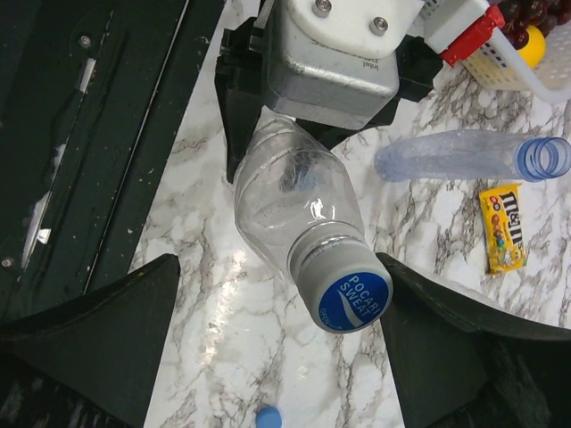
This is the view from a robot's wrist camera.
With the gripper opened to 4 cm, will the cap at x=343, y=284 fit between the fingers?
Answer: Yes
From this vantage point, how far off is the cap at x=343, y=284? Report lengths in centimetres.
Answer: 11
